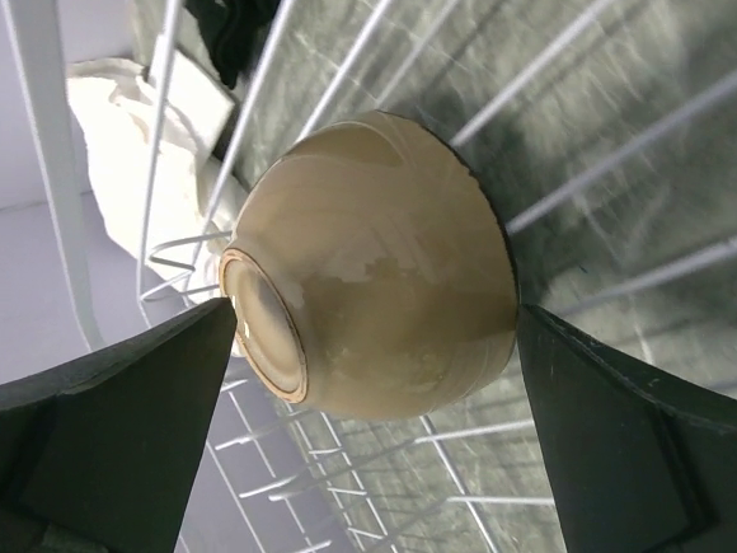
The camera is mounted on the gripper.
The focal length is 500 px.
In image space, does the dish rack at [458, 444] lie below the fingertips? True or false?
True.
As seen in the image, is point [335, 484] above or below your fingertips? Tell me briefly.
In the image, point [335, 484] is below the fingertips.
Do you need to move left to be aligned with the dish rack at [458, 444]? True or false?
false
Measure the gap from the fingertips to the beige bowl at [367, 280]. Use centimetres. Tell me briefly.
About 1.7 centimetres from the beige bowl.
